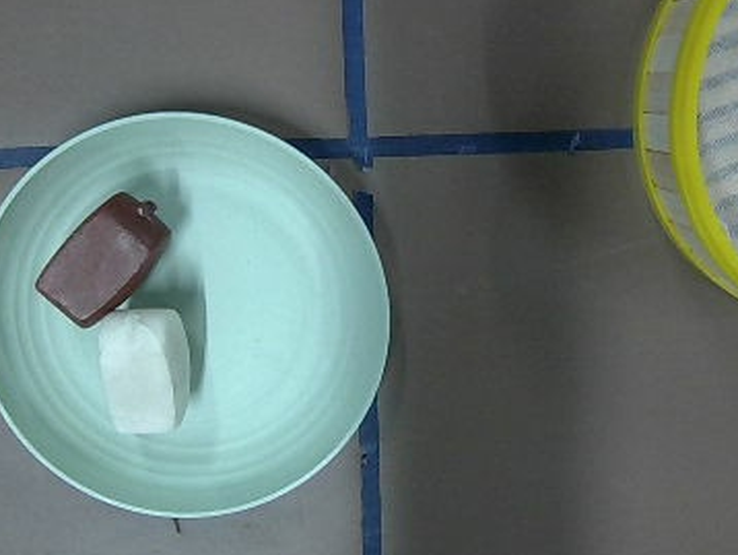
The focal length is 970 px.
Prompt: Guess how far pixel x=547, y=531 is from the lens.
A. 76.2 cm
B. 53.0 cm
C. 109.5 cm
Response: B.

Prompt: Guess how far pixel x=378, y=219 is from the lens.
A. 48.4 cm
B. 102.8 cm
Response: A.

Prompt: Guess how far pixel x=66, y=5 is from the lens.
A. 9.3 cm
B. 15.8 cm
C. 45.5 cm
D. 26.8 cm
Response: C.

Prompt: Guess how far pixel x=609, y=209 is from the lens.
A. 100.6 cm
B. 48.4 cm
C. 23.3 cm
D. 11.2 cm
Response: B.

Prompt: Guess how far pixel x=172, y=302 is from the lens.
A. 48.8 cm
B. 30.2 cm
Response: A.

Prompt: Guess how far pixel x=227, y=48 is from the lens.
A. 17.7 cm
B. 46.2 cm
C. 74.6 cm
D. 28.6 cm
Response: B.

